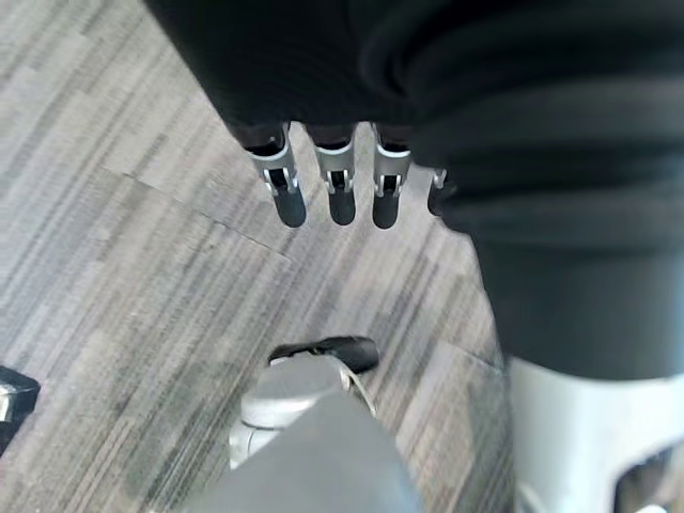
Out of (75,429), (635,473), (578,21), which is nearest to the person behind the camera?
(578,21)

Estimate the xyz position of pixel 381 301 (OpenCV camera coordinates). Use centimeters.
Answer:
(5.3, 6.3, 57.7)

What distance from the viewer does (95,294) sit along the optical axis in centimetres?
52.6

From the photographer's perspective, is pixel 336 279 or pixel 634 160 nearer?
pixel 634 160

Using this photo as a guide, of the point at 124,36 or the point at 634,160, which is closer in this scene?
the point at 634,160

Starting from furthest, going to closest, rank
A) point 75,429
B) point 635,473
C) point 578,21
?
point 75,429, point 635,473, point 578,21

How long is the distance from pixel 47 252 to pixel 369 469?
2.022 feet

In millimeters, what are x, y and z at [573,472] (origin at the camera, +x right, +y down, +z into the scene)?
(56, 52, 82)

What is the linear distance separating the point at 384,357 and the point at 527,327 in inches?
20.54

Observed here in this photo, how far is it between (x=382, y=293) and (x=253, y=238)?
0.802 feet

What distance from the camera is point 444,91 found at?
44mm

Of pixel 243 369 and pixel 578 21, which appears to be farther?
pixel 243 369

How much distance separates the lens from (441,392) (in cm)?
57.4

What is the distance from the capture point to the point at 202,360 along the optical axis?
21.03 inches

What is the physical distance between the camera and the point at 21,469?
48.0 cm

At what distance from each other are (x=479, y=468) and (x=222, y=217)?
0.625 m

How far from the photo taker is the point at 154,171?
55.7cm

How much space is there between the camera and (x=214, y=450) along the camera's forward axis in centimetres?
52.7

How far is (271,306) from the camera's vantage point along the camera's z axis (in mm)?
552

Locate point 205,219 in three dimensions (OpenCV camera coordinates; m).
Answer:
(-0.250, -0.081, 0.556)

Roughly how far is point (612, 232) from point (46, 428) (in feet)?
2.367

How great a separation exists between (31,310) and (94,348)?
116 millimetres

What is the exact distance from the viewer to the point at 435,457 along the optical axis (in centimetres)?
56.0
